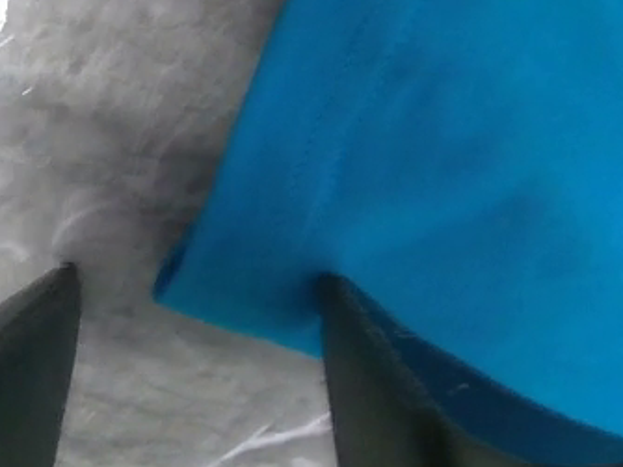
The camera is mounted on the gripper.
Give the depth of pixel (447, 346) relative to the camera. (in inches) 6.6
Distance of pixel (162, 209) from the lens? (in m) 0.142
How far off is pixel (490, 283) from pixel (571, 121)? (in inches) 1.5
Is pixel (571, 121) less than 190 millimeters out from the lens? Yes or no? Yes.
